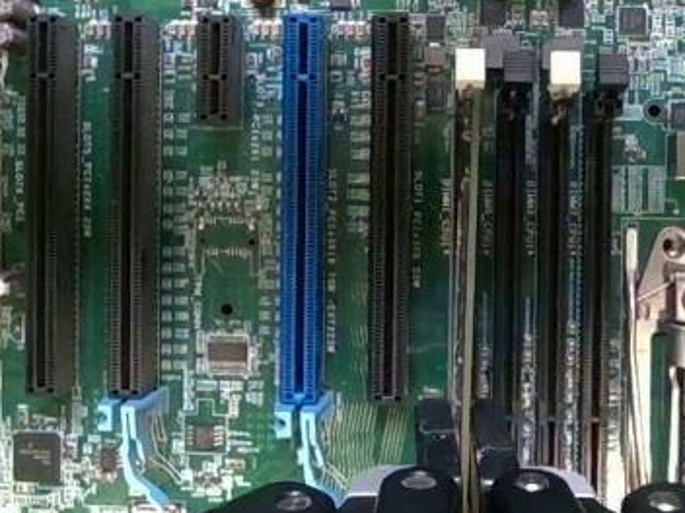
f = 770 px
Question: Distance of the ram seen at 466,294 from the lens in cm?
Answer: 18.2

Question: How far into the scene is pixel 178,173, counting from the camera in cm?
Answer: 18.9

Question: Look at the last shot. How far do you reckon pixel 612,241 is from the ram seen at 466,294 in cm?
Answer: 3.7

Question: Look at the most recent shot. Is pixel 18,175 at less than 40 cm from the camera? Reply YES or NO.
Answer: YES

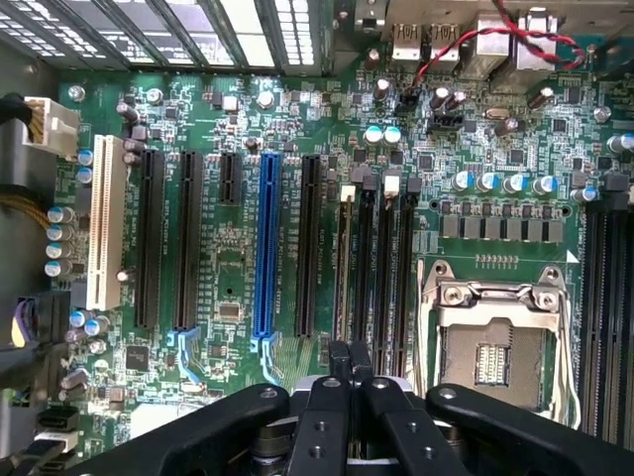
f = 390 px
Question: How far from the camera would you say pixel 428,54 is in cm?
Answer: 19.0

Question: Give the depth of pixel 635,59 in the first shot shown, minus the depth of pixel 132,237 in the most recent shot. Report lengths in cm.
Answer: -2.7

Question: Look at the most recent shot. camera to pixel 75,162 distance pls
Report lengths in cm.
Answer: 20.2

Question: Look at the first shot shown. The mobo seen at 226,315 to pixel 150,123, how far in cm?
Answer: 5.0

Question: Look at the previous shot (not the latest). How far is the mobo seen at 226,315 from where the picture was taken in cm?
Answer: 19.0

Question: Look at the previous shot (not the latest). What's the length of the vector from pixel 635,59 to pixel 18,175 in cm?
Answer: 15.3

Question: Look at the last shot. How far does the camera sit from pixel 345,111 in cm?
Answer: 19.9

